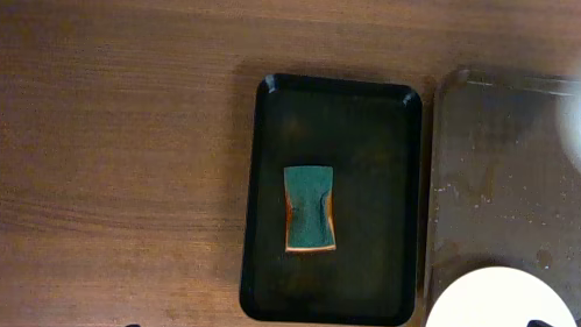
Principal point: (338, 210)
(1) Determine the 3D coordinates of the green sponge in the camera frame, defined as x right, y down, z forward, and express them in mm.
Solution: (-33, 29, 417)
